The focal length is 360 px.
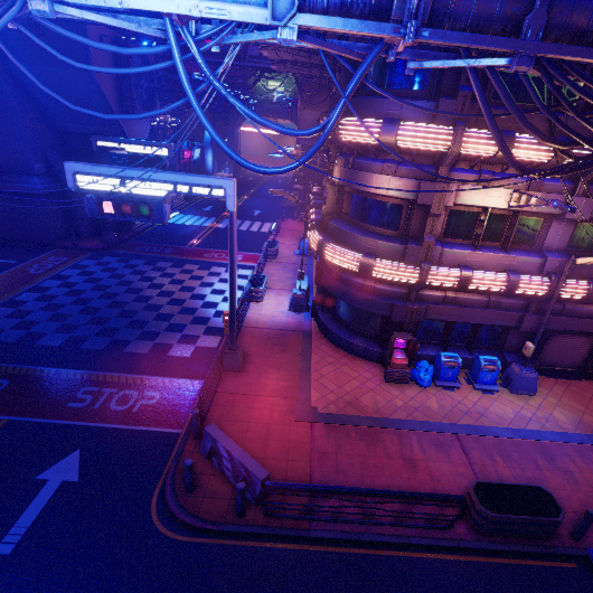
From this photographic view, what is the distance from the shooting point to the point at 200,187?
465 inches

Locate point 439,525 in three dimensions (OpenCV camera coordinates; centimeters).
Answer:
(369, 592, 885)

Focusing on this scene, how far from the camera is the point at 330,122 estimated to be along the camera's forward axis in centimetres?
907

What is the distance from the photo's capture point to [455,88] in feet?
37.6

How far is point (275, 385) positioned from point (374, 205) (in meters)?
8.05

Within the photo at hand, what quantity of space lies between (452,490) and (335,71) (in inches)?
912

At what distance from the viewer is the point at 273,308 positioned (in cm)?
1974

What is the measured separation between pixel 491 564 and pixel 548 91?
11.9 metres

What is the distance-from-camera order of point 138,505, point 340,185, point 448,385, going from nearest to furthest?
1. point 138,505
2. point 448,385
3. point 340,185

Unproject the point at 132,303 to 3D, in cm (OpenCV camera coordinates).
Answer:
(-862, 43, 1940)

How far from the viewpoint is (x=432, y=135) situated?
1146 centimetres

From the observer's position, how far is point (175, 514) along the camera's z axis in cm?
888

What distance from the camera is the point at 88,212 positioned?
1228 cm

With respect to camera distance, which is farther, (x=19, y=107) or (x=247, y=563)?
(x=19, y=107)

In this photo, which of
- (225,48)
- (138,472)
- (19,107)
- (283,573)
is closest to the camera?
(283,573)

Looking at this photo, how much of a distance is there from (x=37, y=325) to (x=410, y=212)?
55.7ft

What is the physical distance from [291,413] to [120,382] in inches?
259

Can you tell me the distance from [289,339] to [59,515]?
10.2 m

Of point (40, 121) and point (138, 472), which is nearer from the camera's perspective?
point (138, 472)

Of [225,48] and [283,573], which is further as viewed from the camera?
[225,48]

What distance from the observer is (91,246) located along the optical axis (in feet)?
87.0

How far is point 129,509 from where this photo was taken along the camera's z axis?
9121 millimetres

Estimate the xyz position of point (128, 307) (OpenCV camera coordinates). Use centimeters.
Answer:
(-868, 60, 1902)
